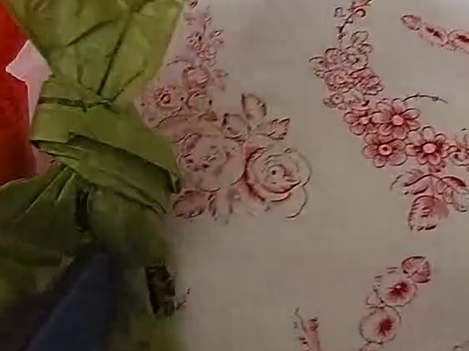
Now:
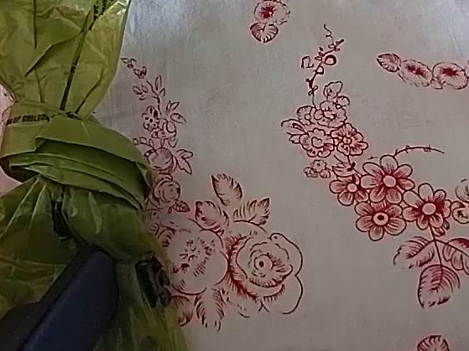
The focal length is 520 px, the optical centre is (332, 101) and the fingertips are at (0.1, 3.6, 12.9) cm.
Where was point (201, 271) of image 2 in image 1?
[219, 172]
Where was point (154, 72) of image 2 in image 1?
[204, 3]
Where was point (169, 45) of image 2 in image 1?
out of view
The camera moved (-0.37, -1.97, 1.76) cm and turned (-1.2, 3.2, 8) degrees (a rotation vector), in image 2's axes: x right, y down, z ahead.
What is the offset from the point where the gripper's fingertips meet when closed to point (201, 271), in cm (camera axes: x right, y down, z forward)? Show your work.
Match in image 1: (219, 172)
Lens distortion: too large to triangulate
Depth ≈ 11.4 cm
Right of the camera ≈ -3.1 cm
Down from the camera ≈ 4.0 cm
Offset = (right, down, depth) - fingertips = (-3.1, 4.0, 11.4) - (0.1, 3.6, 12.9) = (-3.2, 0.4, -1.5) cm
Between the fingers? maybe
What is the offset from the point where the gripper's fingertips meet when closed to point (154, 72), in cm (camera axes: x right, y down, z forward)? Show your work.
Match in image 1: (204, 3)
Lens distortion: small
Corrected for the turn = (204, 3) rotated by (1.2, -3.2, -8) degrees = (159, 11)
Shift in y = 11 - 72 = -61 px
Pixels from centre = 11 - 101 = -90 px
Depth = (focal length × move down - pixels from centre × move ahead) / shift = (520 × (-1.97) - (-90) × 1.76) / (-61) = (-1024.4 - (-158.4)) / (-61) = -866 / (-61) = 14.2 cm
Right of the camera ≈ -5.0 cm
Down from the camera ≈ -0.8 cm
Offset = (right, down, depth) - fingertips = (-5.0, -0.8, 14.2) - (0.1, 3.6, 12.9) = (-5.1, -4.4, 1.3) cm
Between the fingers? no
